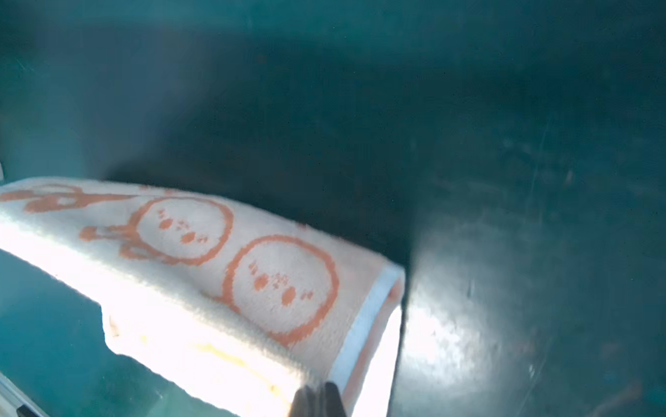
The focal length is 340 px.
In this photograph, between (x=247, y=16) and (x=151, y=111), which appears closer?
(x=247, y=16)

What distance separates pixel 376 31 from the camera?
0.138 metres

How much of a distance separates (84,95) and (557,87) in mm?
272

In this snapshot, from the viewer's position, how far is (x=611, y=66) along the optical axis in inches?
4.48

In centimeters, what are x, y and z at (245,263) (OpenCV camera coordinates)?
(-3.3, 1.9, 12.4)

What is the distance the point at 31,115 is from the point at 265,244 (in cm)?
26.4

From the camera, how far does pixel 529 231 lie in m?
0.136

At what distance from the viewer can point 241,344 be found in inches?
3.78

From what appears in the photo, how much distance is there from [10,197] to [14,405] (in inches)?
23.50

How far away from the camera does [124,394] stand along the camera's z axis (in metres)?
0.324

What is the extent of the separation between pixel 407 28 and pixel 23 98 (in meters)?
0.306

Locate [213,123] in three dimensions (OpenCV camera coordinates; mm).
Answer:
(-67, -44, 184)

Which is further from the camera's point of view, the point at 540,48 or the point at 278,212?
the point at 278,212

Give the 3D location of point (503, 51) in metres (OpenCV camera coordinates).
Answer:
(0.059, -0.051, 0.124)

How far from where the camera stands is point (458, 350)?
0.161 m

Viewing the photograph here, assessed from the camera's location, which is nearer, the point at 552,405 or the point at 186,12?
the point at 552,405

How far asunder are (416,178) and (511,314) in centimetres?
6.6

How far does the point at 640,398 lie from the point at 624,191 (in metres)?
0.077

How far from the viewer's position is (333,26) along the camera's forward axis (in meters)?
0.144

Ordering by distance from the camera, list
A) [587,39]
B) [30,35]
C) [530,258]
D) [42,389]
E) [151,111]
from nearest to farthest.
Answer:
[587,39], [530,258], [151,111], [30,35], [42,389]

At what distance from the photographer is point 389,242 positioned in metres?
0.160

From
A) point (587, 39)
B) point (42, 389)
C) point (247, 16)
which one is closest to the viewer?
point (587, 39)

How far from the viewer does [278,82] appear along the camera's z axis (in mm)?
162
